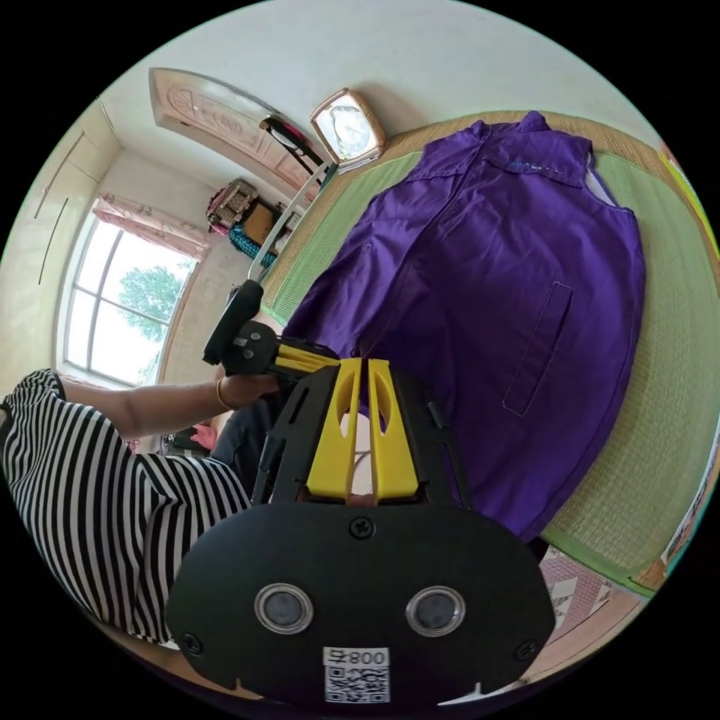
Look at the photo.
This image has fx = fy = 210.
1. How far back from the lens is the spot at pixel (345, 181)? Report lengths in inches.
Estimated at 25.2in.
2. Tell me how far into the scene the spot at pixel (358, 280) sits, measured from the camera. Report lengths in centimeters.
It's about 35.3cm away.
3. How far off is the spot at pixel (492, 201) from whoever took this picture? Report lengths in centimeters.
Looks like 22.3cm.
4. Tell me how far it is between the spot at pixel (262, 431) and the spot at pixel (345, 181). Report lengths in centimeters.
89.7cm
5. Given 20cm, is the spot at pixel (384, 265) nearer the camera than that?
no
